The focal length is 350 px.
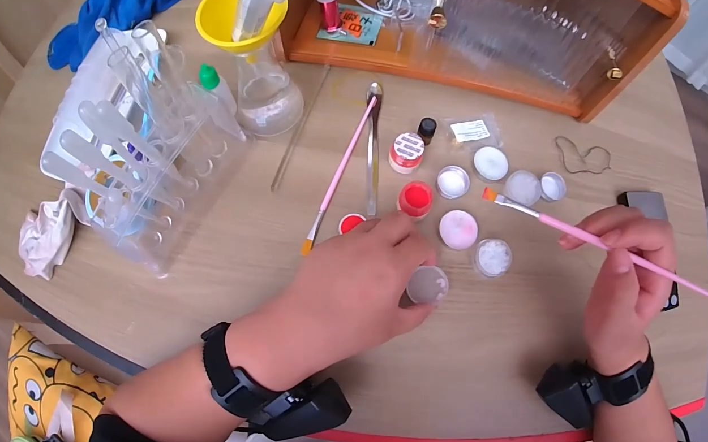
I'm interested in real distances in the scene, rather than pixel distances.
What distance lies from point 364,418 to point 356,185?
0.20m

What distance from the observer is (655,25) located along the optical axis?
174 mm

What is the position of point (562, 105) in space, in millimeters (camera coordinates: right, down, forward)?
(226, -124, 316)

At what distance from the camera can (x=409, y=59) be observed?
13.30 inches

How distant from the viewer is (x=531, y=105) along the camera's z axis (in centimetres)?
32.2

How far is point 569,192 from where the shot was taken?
30.1 centimetres

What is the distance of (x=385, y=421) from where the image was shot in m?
0.26

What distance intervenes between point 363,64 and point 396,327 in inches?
10.33

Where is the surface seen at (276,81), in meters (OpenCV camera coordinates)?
(-0.075, -0.130, 0.305)

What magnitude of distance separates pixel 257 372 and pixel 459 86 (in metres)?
0.32

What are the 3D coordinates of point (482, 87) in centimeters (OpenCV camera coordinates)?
(13.4, -14.1, 32.9)

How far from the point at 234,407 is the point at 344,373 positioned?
107mm

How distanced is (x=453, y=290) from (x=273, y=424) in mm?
183

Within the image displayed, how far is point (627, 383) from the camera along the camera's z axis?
0.18 meters

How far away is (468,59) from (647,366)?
357 mm

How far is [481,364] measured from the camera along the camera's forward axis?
0.866 ft

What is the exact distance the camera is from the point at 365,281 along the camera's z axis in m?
0.22

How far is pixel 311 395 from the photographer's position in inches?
8.28
